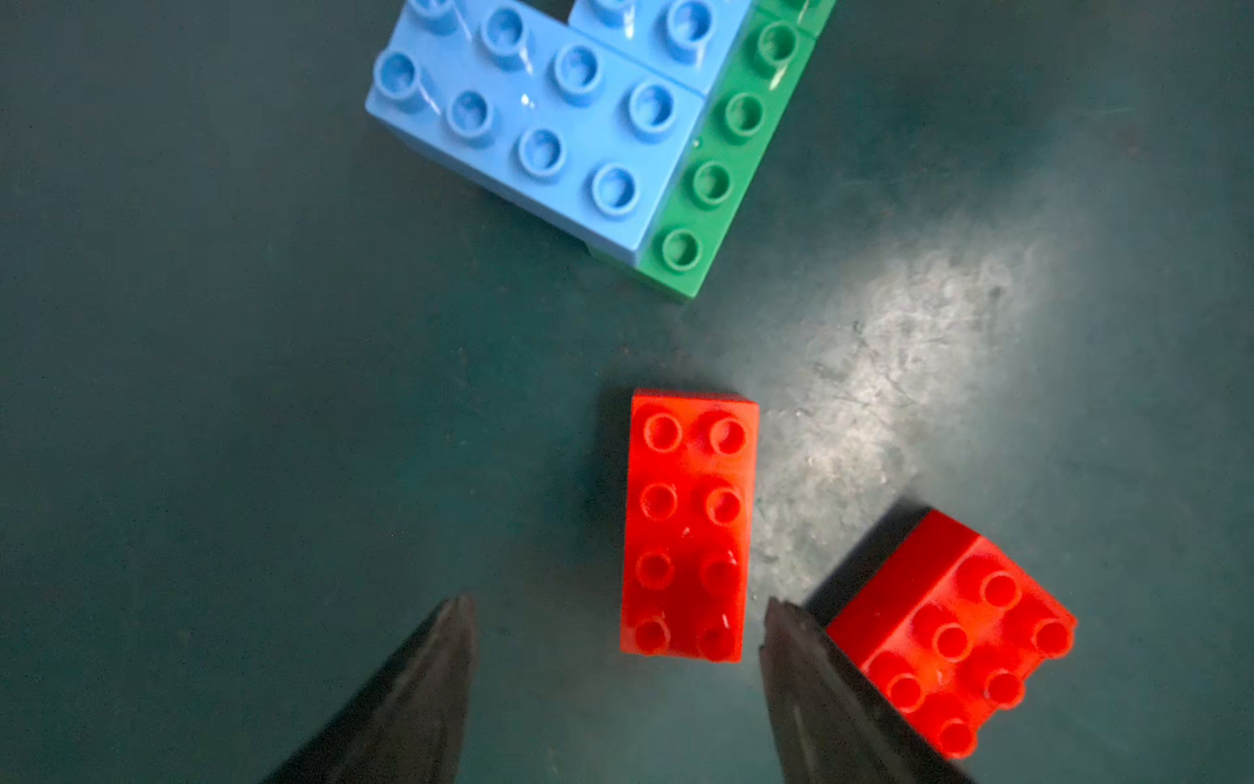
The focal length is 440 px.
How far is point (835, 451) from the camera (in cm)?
12.6
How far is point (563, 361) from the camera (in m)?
0.13
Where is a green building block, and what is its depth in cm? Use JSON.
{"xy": [772, 50], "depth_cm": 9.9}
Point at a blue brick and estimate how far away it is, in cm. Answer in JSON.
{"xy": [498, 91], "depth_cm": 8.7}
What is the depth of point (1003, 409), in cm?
12.3
